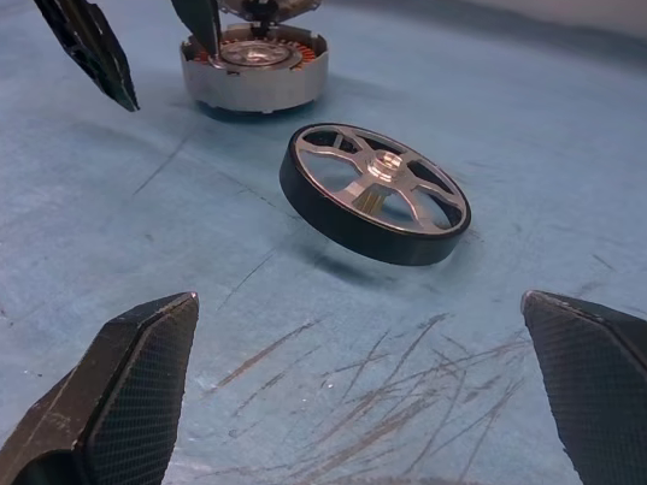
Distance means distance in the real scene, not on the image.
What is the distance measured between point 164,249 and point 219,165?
7.1 centimetres

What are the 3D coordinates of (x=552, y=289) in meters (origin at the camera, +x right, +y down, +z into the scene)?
(0.095, 0.020, 0.199)

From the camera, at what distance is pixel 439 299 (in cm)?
19.0

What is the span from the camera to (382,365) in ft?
0.538

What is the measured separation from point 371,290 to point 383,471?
0.237 ft

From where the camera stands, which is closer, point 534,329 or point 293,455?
point 534,329

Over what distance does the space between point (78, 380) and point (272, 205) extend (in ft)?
0.556

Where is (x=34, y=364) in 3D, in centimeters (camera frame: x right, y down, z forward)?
(-9.8, 4.1, 15.6)

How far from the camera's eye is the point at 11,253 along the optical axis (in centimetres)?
19.5

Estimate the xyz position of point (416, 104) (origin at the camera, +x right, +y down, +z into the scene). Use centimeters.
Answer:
(6.5, -9.8, 34.0)

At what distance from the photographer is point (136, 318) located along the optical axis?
0.081m

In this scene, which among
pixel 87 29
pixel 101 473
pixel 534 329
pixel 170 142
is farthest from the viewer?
pixel 170 142

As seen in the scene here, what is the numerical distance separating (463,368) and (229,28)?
29.2 cm

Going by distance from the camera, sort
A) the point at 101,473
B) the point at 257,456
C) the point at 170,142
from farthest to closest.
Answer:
the point at 170,142 > the point at 257,456 > the point at 101,473

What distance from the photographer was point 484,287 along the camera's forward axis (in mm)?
198

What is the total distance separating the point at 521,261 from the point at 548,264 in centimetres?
1.2

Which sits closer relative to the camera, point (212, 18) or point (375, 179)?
point (375, 179)

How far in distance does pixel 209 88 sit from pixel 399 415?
221 millimetres

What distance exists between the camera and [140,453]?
0.236 ft

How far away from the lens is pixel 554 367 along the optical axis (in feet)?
0.303

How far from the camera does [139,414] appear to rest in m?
0.072

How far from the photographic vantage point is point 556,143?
307mm

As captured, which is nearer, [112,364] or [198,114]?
[112,364]
